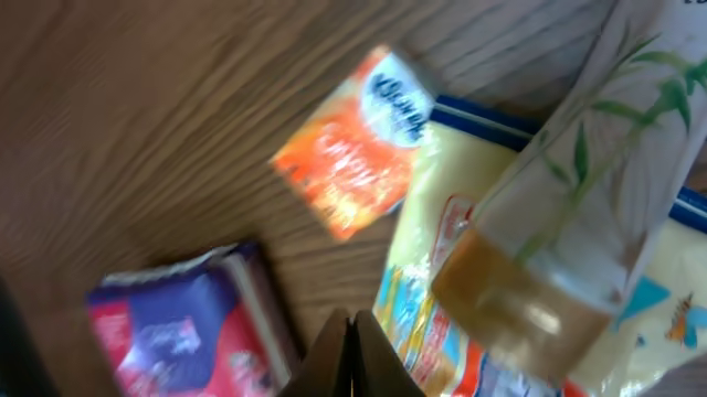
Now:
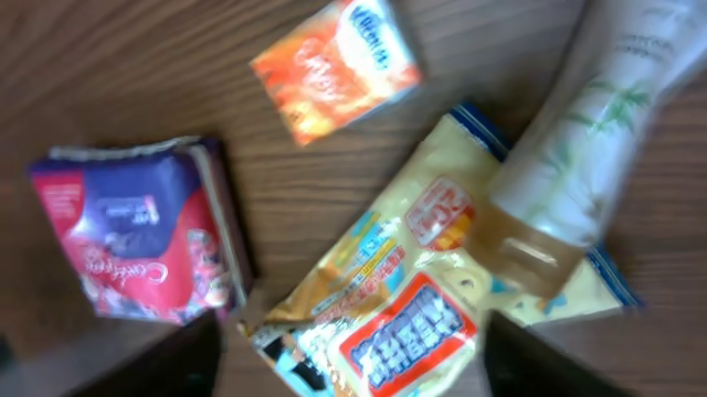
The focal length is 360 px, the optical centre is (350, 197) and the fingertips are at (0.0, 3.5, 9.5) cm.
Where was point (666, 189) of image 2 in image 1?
out of view
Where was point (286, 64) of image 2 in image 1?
[308, 155]
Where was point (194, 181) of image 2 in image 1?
[231, 297]
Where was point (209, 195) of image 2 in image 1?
[250, 308]
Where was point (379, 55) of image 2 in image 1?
[414, 123]
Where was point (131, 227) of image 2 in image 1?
[174, 356]
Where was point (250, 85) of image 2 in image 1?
[278, 181]
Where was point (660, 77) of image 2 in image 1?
out of view
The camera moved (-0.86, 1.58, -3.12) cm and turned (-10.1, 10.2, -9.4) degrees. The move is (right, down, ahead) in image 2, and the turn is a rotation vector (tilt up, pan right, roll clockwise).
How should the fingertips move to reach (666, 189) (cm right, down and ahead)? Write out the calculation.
In image 1: out of view, so can't triangulate
Estimated depth ≈ 17.1 cm
Right of the camera ≈ 15.3 cm
Down from the camera ≈ -0.4 cm
From the fingertips = (right, down, depth) - fingertips = (15.3, -0.4, 17.1) - (0.0, 3.5, 9.5) = (15.3, -3.9, 7.6) cm
Is that point where the fingertips would close? no
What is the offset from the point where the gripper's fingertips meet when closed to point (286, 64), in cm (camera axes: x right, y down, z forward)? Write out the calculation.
In image 1: (308, 155)
Lens distortion: small
Without the rotation = (308, 155) rotated by (10.1, -10.2, 9.4) degrees = (252, 73)
Parallax in x = 252 - 286 = -34 px
Pixels from centre = 252 - 350 = -98 px
Depth = (focal length · move right - pixels from centre · move ahead) / parallax = (360 · (-0.86) - (-98) · (-3.12)) / (-34) = (-309.6 - 305.76) / (-34) = -615.36 / (-34) = 18.1 cm
Right of the camera = (x - centre x) · depth / focal length = (286 - 350) · 18.1 / 360 = -3.2 cm
Down from the camera = (y - centre y) · depth / focal length = (64 - 197) · 18.1 / 360 = -6.7 cm
From the fingertips = (right, down, depth) - fingertips = (-3.2, -6.7, 18.1) - (0.0, 3.5, 9.5) = (-3.2, -10.2, 8.6) cm
Is that point where the fingertips would close? no
